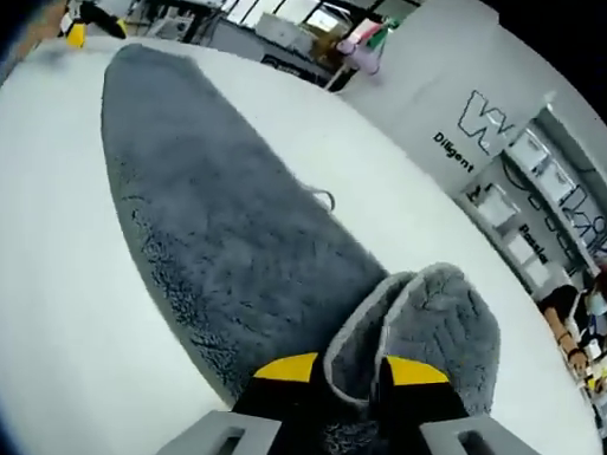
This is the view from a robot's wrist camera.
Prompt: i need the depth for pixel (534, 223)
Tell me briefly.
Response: Estimated at 1641 millimetres.

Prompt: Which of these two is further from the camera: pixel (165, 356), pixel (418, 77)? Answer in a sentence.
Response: Pixel (418, 77) is farther.

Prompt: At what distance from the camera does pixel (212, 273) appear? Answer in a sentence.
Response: Pixel (212, 273) sits about 129 millimetres away.

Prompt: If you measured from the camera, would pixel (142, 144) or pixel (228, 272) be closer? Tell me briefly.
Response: pixel (228, 272)

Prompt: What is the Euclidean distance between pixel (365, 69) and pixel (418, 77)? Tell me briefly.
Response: 573 millimetres or so.

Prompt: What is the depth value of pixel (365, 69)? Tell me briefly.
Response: Roughly 1957 millimetres from the viewpoint.

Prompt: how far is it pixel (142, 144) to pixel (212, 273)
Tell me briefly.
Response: Estimated: 123 millimetres.

